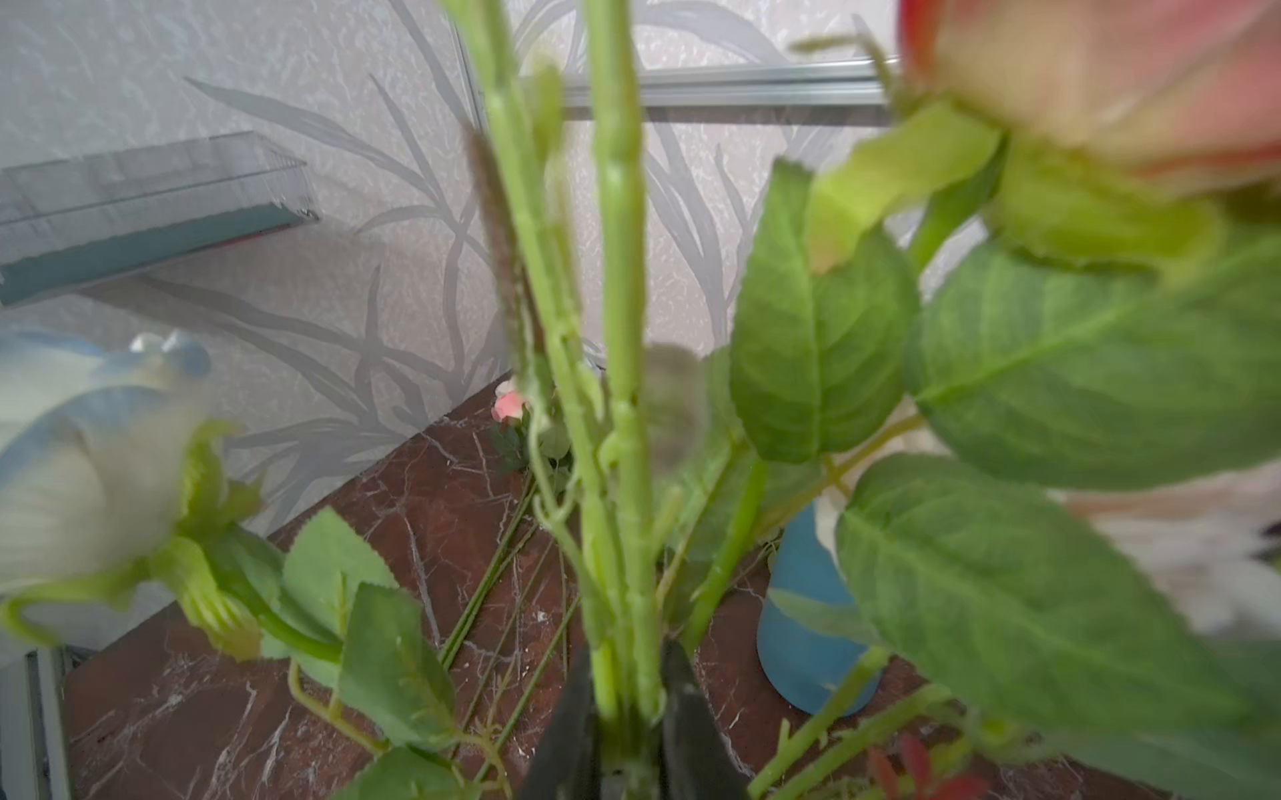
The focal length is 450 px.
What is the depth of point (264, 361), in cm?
58.3
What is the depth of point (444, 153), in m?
0.68
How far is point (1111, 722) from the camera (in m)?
0.06
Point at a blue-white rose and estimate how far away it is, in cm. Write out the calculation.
Pixel: (100, 415)
Edge pixels: (105, 352), (105, 569)
Size in the image = 569 - 352 = 217 px
True size ~ 4.6 cm
Depth = focal length * true size / size in the image = 450 * 4.6 / 217 = 9.5 cm
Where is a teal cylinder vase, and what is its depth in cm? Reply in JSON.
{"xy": [811, 679], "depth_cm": 34.5}
